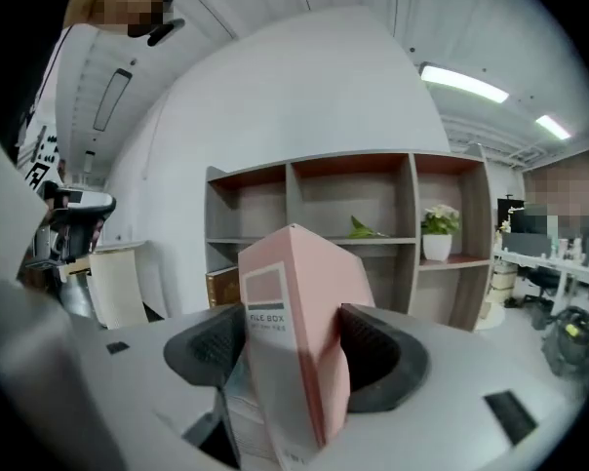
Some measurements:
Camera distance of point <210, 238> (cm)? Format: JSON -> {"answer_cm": 47.9}
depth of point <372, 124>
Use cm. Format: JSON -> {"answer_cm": 41.3}
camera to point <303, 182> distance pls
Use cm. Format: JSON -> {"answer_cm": 49.0}
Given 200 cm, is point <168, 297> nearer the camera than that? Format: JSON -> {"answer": true}
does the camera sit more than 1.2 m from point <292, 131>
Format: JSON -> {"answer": false}
